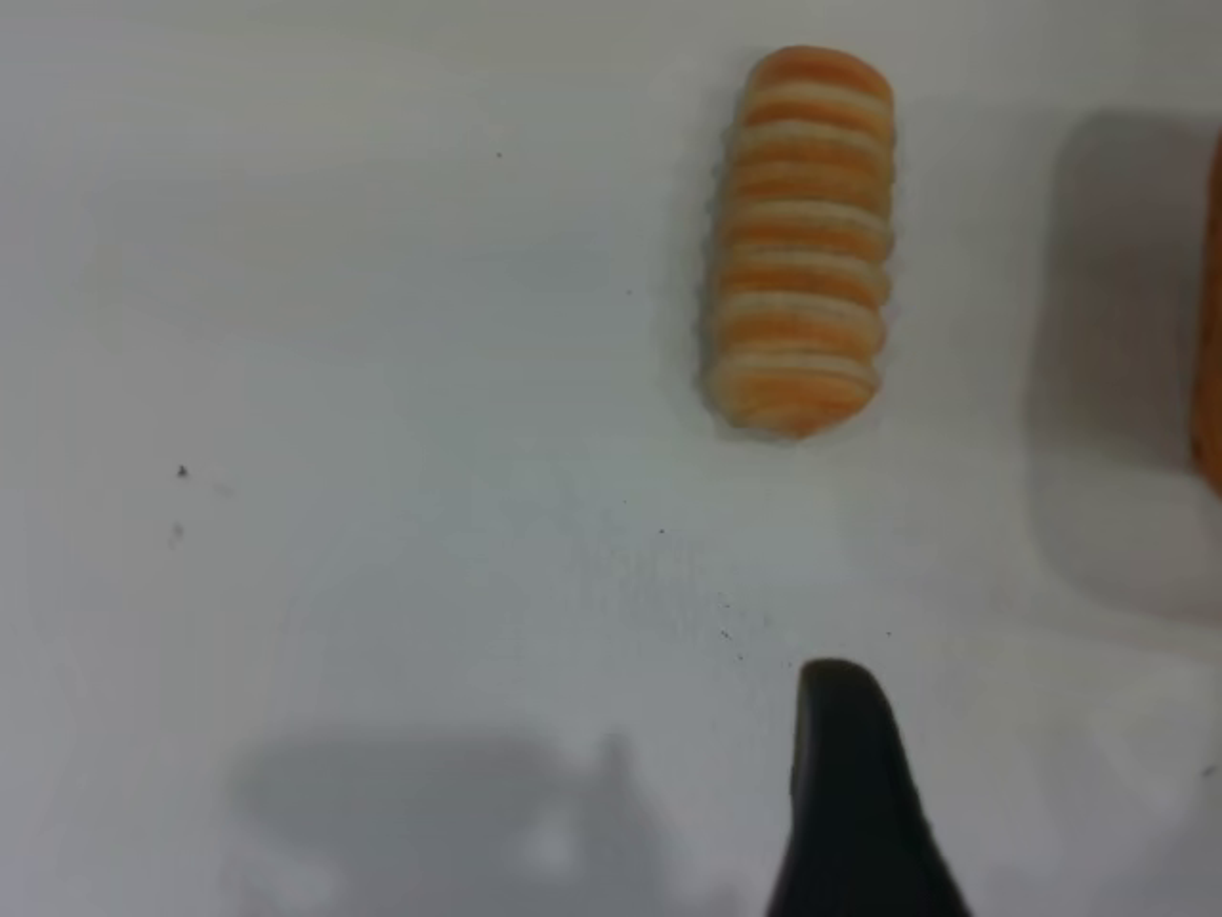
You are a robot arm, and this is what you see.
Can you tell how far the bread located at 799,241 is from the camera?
Depth: 406 mm.
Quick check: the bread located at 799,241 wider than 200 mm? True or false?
false
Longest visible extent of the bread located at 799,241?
146 mm or so.
